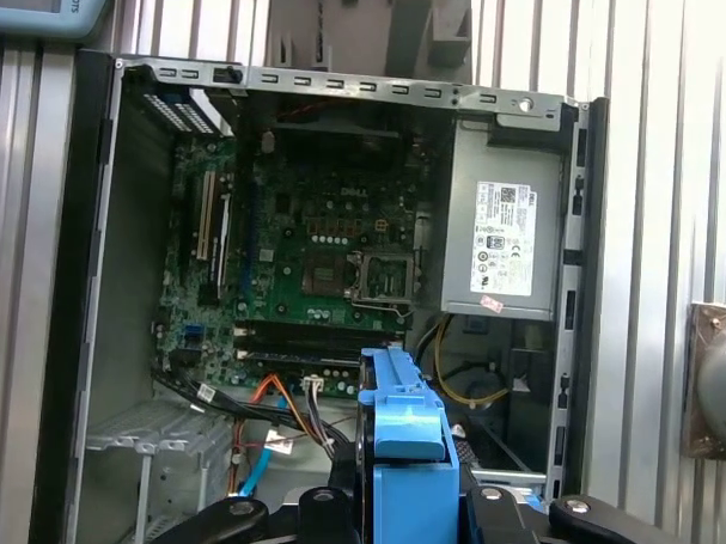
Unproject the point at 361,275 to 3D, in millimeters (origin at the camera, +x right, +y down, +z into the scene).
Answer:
(-1, 4, 462)

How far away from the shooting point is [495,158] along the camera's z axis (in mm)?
333

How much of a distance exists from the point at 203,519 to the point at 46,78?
55.8cm

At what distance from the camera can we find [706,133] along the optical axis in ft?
1.640

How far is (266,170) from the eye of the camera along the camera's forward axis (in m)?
0.471

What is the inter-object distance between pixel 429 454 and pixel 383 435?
0.042 feet

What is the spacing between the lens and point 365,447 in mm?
129

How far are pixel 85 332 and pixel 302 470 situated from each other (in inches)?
9.80

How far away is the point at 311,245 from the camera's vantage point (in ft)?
1.539

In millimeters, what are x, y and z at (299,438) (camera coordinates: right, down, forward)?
(-60, 157, 445)

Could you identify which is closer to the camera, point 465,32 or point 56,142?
point 465,32

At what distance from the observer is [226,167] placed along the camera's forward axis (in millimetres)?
473

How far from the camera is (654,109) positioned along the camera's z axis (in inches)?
19.72

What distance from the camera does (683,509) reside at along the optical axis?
1.571 feet

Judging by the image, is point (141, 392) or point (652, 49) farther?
point (652, 49)

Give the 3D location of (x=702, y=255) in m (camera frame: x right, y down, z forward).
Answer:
(0.358, -0.018, 0.492)

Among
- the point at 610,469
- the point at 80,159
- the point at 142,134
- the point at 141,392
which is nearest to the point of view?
the point at 80,159

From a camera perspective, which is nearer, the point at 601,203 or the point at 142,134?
the point at 601,203

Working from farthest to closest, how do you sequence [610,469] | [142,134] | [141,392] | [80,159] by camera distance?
[610,469]
[141,392]
[142,134]
[80,159]

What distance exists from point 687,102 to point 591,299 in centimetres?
33.6

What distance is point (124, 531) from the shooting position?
41.8 cm

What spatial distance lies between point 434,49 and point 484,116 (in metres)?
0.181

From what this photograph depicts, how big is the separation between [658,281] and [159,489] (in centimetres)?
55.4
